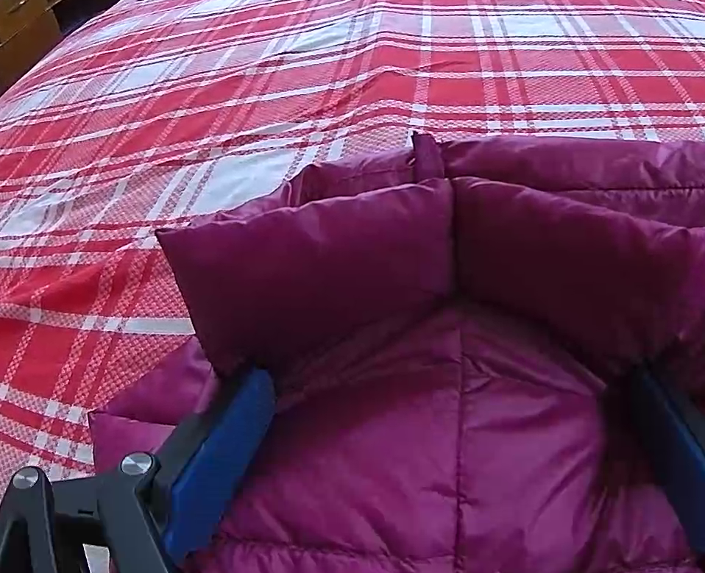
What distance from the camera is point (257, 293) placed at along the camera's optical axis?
0.11 metres

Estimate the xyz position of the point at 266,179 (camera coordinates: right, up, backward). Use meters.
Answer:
(-0.042, 0.049, -0.209)

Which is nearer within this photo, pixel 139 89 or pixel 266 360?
pixel 266 360

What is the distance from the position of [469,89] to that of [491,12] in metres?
0.13

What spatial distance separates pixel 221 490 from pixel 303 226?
63mm

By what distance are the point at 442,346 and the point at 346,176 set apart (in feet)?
0.18

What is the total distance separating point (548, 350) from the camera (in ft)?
0.36

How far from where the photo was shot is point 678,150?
0.343 ft

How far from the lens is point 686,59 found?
0.22 meters

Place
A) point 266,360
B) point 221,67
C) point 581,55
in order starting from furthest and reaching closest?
point 221,67 → point 581,55 → point 266,360

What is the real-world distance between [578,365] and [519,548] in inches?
1.99

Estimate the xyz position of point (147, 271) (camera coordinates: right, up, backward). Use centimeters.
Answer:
(-9.3, 0.5, -19.0)

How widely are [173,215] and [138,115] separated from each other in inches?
5.33

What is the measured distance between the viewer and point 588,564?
8.4 centimetres

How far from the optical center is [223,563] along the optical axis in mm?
99

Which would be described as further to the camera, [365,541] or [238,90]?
[238,90]

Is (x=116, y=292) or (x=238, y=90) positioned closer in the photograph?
(x=116, y=292)

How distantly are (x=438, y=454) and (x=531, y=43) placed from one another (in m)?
0.27

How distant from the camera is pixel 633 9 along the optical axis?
11.02 inches

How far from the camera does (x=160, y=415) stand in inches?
5.19

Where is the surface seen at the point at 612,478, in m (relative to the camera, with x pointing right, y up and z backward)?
(0.062, -0.051, -0.094)

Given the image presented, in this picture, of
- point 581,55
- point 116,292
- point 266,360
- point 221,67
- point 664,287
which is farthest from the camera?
point 221,67

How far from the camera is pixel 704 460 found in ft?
0.20
